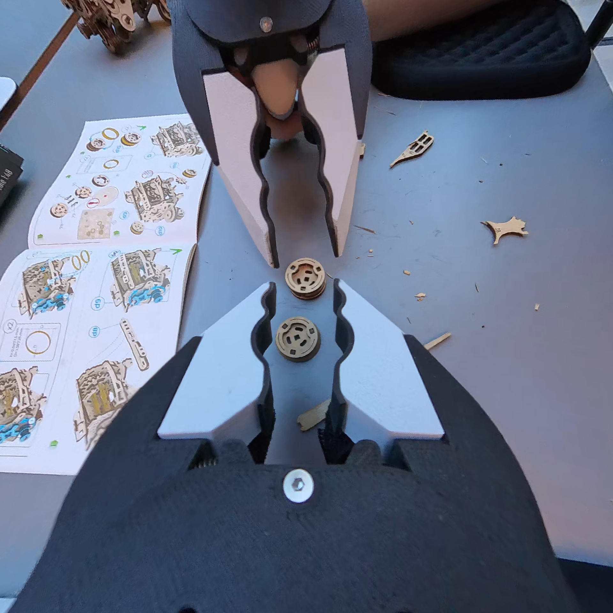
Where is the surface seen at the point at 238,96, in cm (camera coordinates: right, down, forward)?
(-3.5, -10.8, 13.2)

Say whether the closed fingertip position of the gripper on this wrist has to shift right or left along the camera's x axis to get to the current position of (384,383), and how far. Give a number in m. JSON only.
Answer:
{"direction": "right", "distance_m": 0.023}

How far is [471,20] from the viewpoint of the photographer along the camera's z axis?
0.787 feet

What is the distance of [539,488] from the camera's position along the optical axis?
5.05 inches

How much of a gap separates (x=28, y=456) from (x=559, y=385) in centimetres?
30.9

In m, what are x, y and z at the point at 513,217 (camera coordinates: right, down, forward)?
(0.146, -0.063, 0.181)

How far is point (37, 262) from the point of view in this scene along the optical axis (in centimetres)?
19.7

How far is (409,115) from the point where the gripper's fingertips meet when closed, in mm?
196

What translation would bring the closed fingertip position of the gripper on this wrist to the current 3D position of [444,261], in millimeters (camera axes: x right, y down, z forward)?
(95, -17, 24)

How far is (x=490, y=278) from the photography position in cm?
16.9

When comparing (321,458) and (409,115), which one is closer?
(321,458)

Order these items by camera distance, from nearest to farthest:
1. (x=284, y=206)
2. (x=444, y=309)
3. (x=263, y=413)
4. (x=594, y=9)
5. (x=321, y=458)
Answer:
(x=263, y=413) → (x=321, y=458) → (x=444, y=309) → (x=284, y=206) → (x=594, y=9)

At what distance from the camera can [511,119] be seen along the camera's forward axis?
0.216 m

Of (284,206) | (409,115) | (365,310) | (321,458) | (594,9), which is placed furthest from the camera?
(594,9)

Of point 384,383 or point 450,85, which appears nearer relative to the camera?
point 384,383

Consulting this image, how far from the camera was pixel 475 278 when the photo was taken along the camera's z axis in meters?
0.170

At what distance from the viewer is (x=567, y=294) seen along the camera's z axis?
6.33 inches

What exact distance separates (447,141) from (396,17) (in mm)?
113

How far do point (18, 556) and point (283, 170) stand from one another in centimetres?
29.2

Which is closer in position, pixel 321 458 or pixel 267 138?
pixel 321 458

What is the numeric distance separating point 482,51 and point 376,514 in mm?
339

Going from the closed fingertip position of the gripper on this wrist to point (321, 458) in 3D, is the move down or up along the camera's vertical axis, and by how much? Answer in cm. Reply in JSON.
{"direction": "down", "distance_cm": 9.8}

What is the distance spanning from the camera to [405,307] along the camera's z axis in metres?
0.167

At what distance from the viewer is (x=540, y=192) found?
18.9 cm

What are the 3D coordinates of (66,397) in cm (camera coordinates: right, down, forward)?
(-15.2, 5.8, 16.3)

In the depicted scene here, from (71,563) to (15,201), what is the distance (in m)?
0.318

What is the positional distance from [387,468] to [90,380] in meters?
0.193
